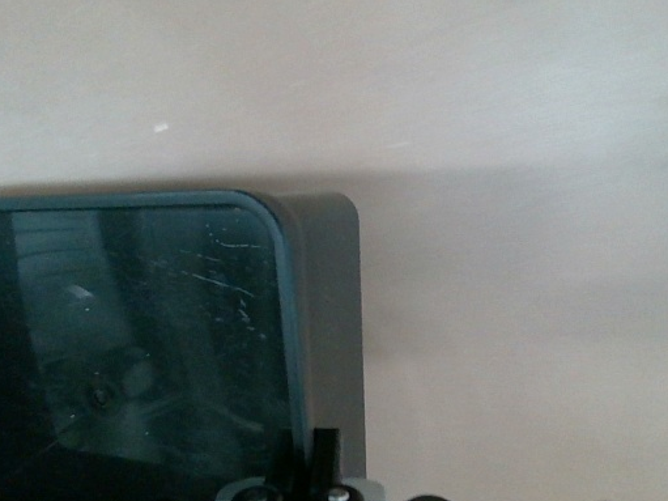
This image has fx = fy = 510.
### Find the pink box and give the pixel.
I can't spot any pink box.

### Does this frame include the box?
Yes

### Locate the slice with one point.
I don't see any slice in this image.

